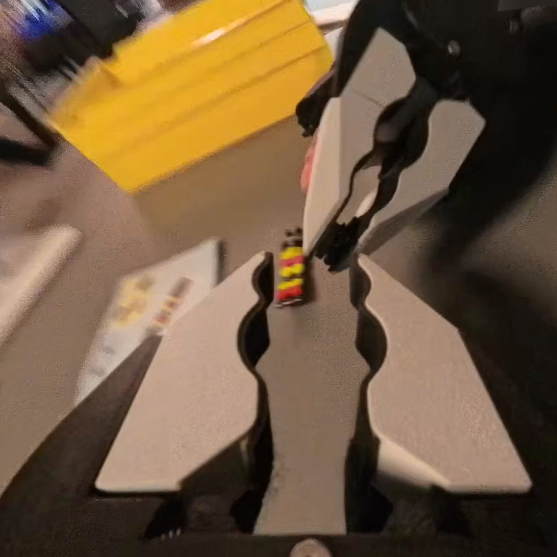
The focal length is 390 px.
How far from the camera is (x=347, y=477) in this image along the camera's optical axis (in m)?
0.173

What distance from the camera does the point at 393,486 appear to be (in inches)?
2.68

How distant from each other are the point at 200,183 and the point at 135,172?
96mm

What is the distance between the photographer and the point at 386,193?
0.169 meters

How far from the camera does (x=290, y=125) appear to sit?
0.442m

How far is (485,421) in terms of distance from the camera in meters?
0.069

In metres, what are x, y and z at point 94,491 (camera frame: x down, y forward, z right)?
(0.034, 0.064, -0.028)

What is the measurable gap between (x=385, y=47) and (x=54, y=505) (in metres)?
0.189

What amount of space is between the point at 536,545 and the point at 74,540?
2.58 inches

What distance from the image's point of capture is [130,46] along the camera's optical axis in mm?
574

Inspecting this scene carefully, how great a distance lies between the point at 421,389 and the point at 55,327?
38.3 centimetres

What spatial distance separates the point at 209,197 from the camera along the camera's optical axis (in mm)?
414

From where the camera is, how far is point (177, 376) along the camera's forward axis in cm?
8.4

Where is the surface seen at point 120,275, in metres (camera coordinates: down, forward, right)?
(-0.002, 0.390, -0.145)
